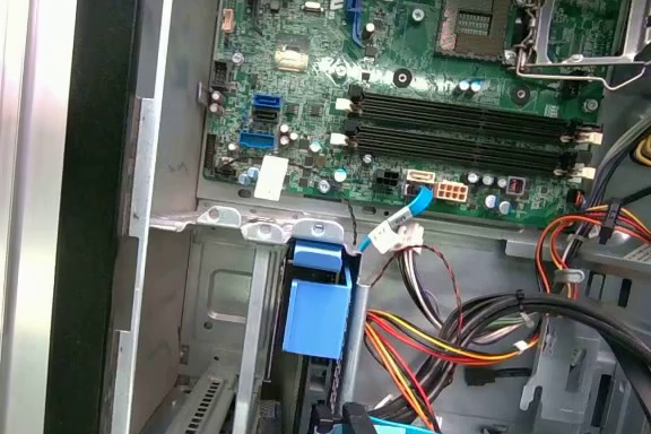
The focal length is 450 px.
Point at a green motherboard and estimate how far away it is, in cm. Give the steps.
Location: (418, 90)
Endpoints: (213, 59), (600, 102)
Apparent size = √((600 − 213)² + (102 − 59)²) = 389 px
Actual size ≈ 24.2 cm
Distance from the camera = focal length × actual size / apparent size = 450 × 24.2 / 389 = 28.0 cm
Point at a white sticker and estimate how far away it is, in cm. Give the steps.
Location: (272, 170)
Endpoints: (265, 199), (277, 157)
Apparent size = √((277 − 265)² + (199 − 157)²) = 44 px
Actual size ≈ 2.4 cm
Distance from the camera = focal length × actual size / apparent size = 450 × 2.4 / 44 = 24.5 cm
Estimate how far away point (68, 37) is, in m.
0.304
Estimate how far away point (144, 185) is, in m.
0.144
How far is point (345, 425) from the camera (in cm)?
14.4
